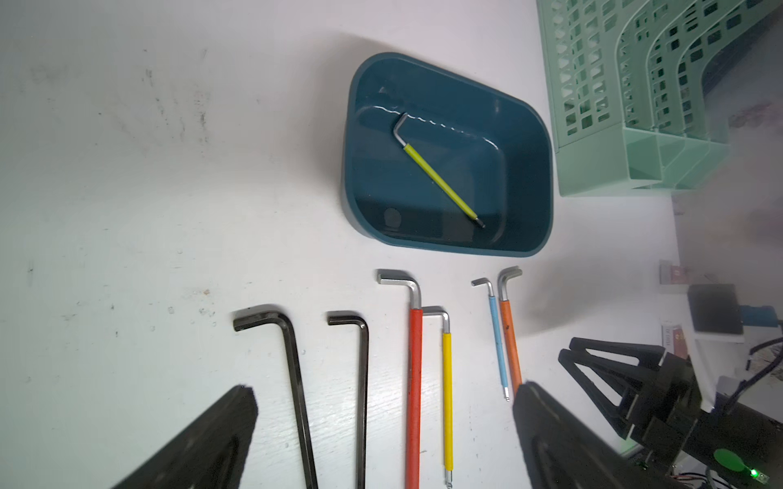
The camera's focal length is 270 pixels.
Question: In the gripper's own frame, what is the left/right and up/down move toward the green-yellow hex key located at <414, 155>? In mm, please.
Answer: 32 right; 28 up

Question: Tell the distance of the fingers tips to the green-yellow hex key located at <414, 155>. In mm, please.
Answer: 261

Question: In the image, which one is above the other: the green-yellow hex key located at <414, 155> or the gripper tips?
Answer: the green-yellow hex key located at <414, 155>

